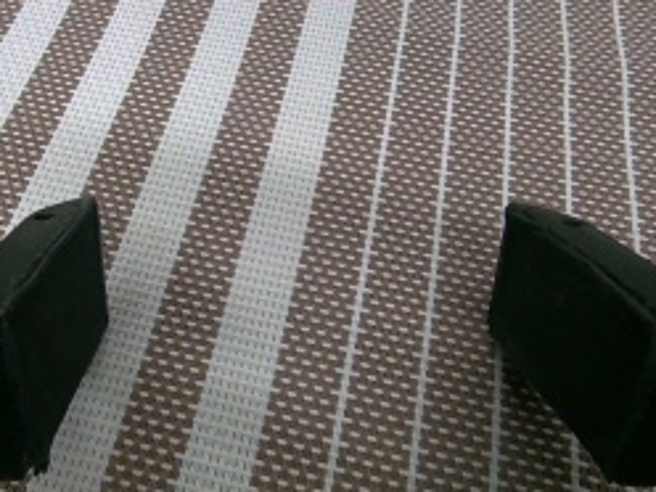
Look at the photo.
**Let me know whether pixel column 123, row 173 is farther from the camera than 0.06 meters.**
yes

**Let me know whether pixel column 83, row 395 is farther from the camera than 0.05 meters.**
yes

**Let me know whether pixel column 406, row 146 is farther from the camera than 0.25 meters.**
no

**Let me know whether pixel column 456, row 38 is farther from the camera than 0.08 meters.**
yes

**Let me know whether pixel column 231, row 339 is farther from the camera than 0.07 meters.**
yes

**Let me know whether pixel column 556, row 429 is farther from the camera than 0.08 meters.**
yes

